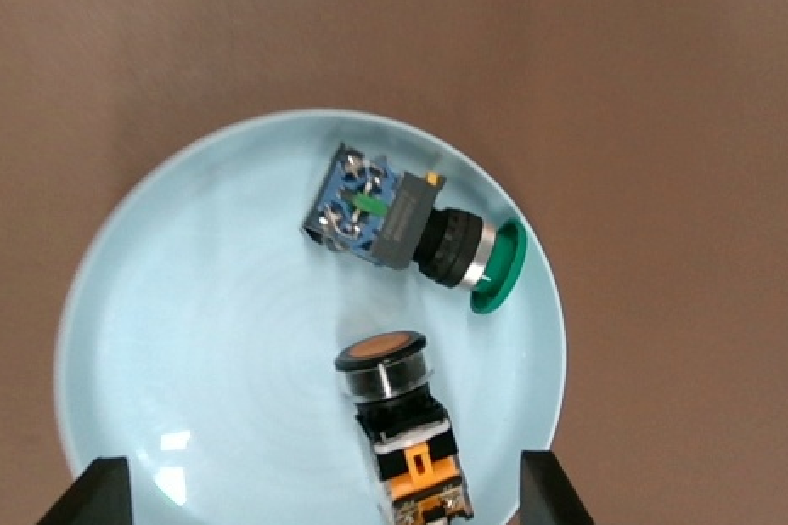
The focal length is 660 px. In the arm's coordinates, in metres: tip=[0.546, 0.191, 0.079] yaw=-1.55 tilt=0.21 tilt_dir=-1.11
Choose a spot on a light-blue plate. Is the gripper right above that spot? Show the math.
Light-blue plate: pixel (208, 320)
Going straight down, the gripper lands at: (300, 381)
Gap right in the image ≈ -0.033 m
Gap up in the image ≈ 0.025 m
Image right, in the arm's axes = (cos(yaw), sin(yaw)) = (cos(-1.55), sin(-1.55)) = (0.021, -1.000)
Image up, in the arm's axes = (-sin(yaw), cos(yaw)) = (1.000, 0.021)
Move = gap right * image right + gap up * image up = -0.033 * (0.021, -1.000) + 0.025 * (1.000, 0.021) = (0.024, 0.034) m
Goal = tip + move = (0.546, 0.191) + (0.024, 0.034) = (0.570, 0.225) m
Length of the move = sqrt(0.024^2 + 0.034^2) = 0.042 m
Lined up (within 0.02 m)? 0.042 >= 0.02, so no
